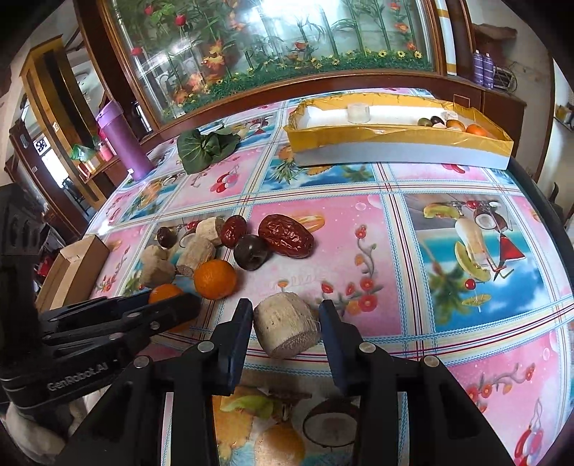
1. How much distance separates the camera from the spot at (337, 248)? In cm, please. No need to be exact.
16
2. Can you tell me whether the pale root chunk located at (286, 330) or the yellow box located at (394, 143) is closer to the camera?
pale root chunk
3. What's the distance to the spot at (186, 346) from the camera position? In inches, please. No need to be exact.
6
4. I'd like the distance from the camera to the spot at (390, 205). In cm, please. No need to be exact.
18
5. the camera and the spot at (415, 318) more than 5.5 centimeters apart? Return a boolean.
true
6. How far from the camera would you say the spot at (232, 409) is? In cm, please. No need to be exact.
11
